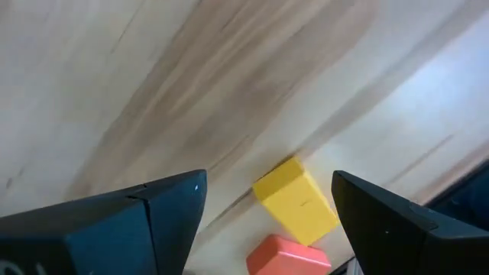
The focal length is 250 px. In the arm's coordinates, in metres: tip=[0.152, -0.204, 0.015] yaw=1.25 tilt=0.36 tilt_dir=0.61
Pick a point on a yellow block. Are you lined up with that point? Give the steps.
Yellow block: pixel (287, 191)
Where the gripper would land: (249, 147)
Error right in the picture ~ 0.017 m
Error up in the picture ~ -0.023 m
Picture right, in the arm's axes = (cos(yaw), sin(yaw)) = (cos(1.25), sin(1.25)) = (0.315, 0.949)
Picture up, in the arm's axes = (-sin(yaw), cos(yaw)) = (-0.949, 0.315)
Move = error right * picture right + error up * picture up = 0.017 * (0.315, 0.949) + (-0.023) * (-0.949, 0.315) = (0.027, 0.009) m
New position = tip + move = (0.152, -0.204) + (0.027, 0.009) = (0.179, -0.195) m
Length of the move = sqrt(0.027**2 + 0.009**2) = 0.028 m
Lined up (within 0.02 m)? 0.028 >= 0.02, so no
